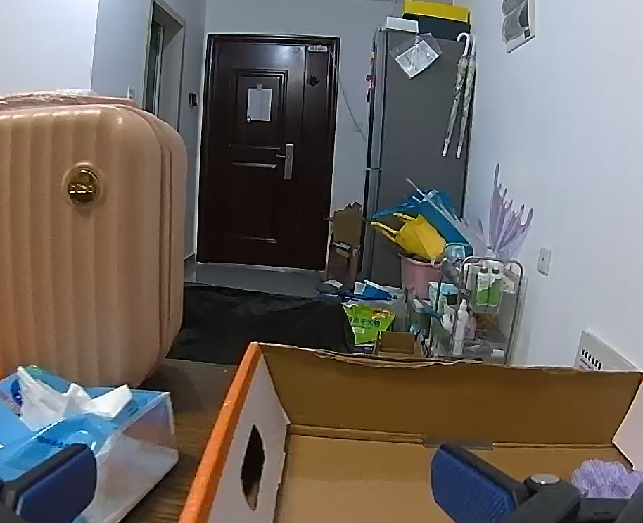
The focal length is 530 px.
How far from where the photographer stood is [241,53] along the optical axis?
455.9 cm

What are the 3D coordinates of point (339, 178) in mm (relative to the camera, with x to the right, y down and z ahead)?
(168, -753, 4746)

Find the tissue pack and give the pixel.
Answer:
[53, 443]

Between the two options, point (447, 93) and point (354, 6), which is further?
point (354, 6)

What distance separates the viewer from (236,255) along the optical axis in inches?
191.82

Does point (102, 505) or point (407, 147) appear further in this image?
point (407, 147)

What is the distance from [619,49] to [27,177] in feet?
4.917

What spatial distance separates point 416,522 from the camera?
29.1cm

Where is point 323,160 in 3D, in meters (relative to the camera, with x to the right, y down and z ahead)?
(0.031, -0.912, 4.721)

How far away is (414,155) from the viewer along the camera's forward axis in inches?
116.36

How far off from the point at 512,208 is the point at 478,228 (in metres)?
0.494

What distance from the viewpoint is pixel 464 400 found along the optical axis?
385 millimetres

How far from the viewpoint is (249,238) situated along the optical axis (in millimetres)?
4840

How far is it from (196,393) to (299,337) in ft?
2.425

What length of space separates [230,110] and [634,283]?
4097mm

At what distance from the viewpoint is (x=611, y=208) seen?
132.1 centimetres

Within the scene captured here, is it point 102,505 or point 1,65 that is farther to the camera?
point 1,65

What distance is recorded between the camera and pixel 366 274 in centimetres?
315.3
